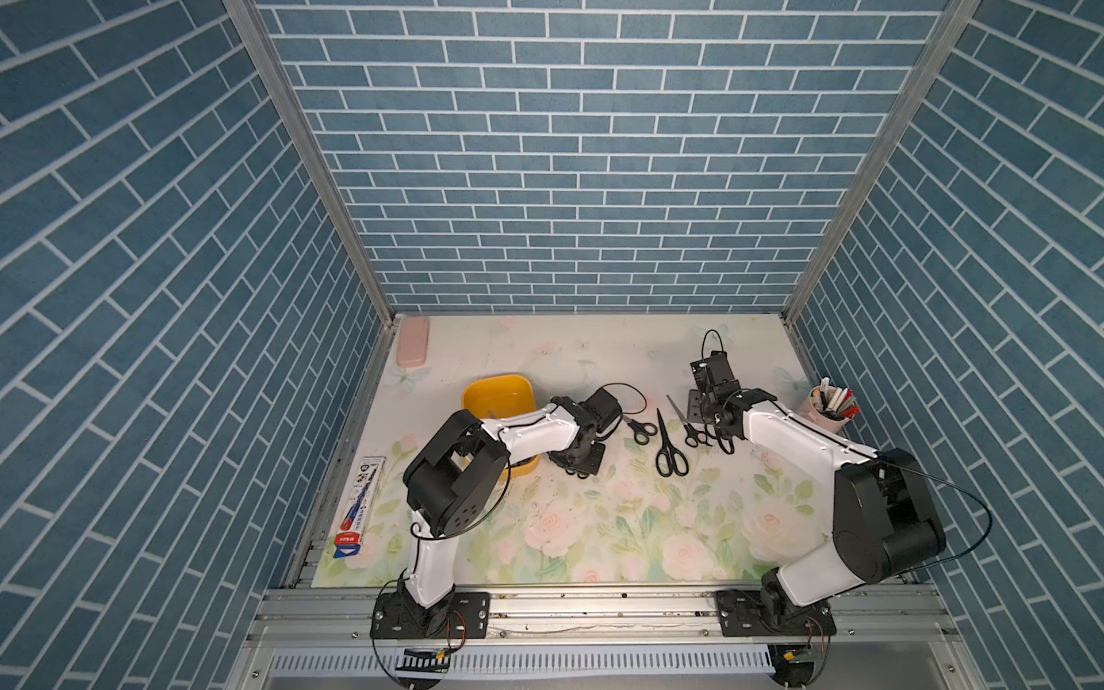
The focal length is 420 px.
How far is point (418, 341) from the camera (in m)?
1.136
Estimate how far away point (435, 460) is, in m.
0.522
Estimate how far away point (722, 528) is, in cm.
85.7
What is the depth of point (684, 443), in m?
0.975
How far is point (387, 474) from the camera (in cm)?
92.3
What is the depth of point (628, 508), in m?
0.880
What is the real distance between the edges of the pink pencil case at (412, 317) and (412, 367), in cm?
16.9
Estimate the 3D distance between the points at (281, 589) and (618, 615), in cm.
64.7
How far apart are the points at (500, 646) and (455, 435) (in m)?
0.451
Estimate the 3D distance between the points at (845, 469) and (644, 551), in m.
0.463
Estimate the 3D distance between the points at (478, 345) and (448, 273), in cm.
21.5
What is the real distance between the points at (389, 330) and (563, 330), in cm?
51.4
